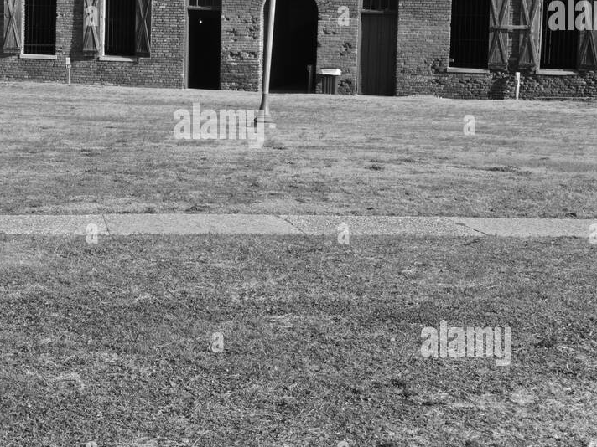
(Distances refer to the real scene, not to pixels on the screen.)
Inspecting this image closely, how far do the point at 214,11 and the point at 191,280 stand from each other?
2708 cm

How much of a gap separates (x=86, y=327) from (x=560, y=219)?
5746 millimetres

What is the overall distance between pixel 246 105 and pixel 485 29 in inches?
404

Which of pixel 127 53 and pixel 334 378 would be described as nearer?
pixel 334 378

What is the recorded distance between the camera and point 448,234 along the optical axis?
31.8 feet

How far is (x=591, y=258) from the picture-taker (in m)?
8.82

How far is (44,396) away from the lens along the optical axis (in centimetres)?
515

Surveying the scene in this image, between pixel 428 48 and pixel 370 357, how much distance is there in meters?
28.0

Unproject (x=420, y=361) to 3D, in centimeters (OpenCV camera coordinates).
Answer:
(63, 72, 598)

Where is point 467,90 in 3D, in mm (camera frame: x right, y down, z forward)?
(4965, -3919, 33338)

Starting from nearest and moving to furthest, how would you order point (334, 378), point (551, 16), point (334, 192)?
point (334, 378), point (334, 192), point (551, 16)

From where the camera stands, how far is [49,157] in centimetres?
1450

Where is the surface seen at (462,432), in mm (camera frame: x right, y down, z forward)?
(704, 900, 4964)

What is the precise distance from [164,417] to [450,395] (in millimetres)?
1401

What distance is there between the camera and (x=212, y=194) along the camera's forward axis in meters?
11.6

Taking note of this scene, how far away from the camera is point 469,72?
3319cm

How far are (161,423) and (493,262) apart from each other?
13.9 feet

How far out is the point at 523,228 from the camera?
10.2 metres

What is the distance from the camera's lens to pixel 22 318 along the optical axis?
6464mm

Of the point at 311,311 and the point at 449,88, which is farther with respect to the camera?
the point at 449,88

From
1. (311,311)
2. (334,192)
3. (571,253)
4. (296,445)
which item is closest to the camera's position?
(296,445)

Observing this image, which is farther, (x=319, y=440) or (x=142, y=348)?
(x=142, y=348)

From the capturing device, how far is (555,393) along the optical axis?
557 centimetres
